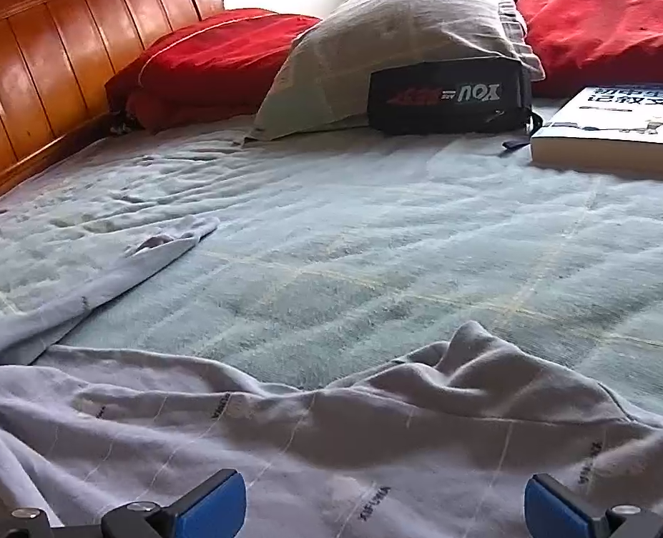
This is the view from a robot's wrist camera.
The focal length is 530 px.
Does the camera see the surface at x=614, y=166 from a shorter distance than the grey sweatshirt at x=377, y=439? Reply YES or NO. NO
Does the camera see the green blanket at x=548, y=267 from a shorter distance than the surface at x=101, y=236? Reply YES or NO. YES
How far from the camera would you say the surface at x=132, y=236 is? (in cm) 57.3 centimeters
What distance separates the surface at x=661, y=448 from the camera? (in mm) 164 millimeters
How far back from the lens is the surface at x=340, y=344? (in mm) 306 millimeters
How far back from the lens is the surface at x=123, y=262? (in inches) 18.9 inches
